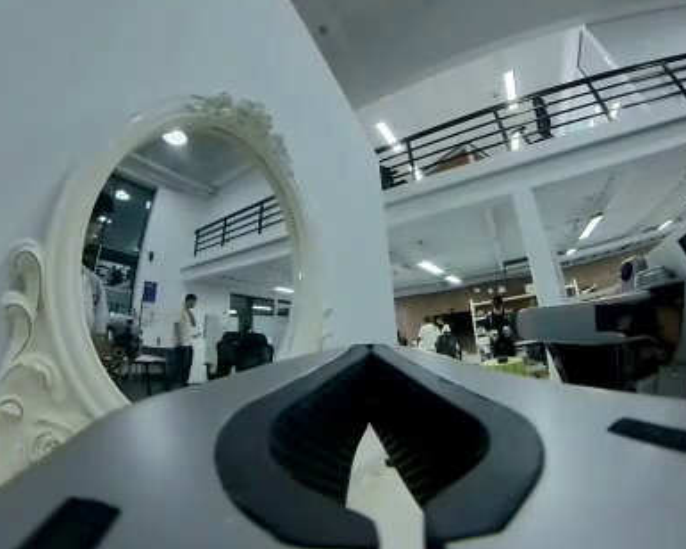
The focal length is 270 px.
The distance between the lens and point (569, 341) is 15.1 cm.
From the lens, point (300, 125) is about 72.5 cm away.
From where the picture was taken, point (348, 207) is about 92.7 cm away.
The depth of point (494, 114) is 281.9 cm.
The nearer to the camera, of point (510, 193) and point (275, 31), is point (275, 31).
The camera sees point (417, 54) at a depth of 313.4 cm.
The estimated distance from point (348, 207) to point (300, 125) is 33.0 cm.
